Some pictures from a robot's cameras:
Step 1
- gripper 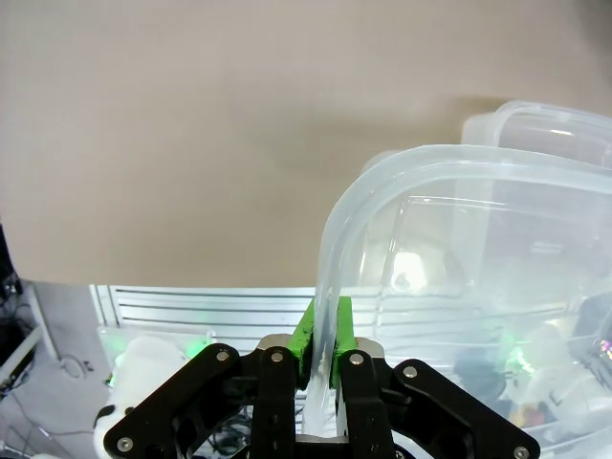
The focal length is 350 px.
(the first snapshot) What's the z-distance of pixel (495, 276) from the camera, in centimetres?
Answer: 23.5 centimeters or so.
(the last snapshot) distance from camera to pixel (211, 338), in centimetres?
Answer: The depth is 59.6 centimeters.
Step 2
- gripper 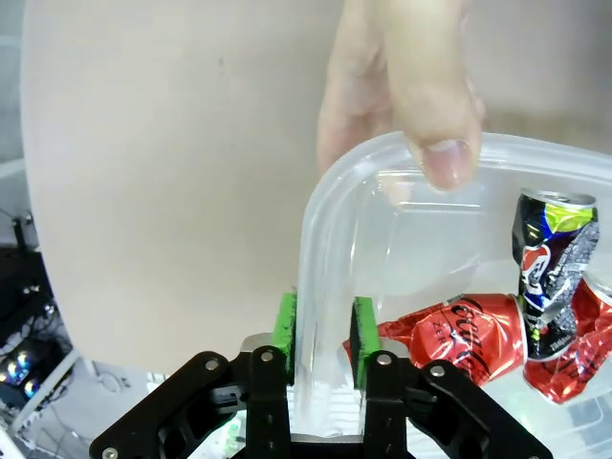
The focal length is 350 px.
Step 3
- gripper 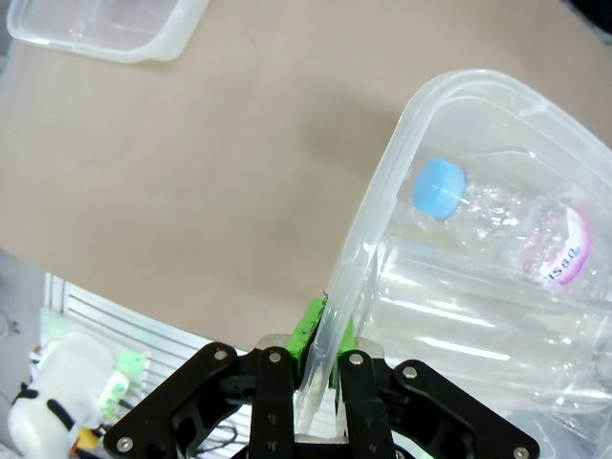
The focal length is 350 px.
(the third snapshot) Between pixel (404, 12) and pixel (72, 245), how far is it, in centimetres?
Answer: Straight line: 47.7 centimeters.
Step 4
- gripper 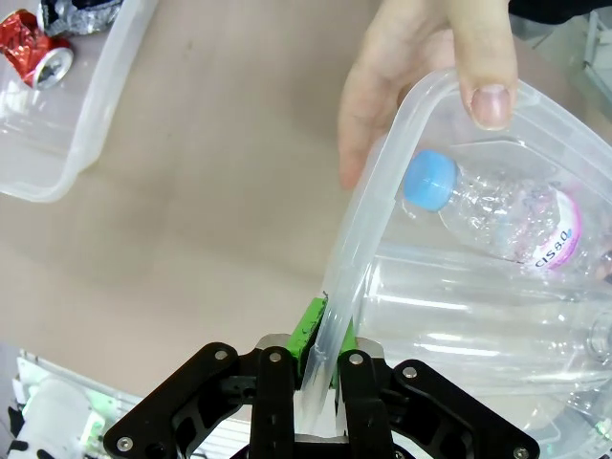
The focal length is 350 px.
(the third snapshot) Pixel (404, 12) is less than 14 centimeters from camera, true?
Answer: no
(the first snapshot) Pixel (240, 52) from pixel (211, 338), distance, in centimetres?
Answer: Roughly 47.9 centimeters.
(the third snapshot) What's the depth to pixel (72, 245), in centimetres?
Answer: The depth is 36.2 centimeters.
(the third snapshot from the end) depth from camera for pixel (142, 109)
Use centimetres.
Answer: Maybe 34.7 centimeters.
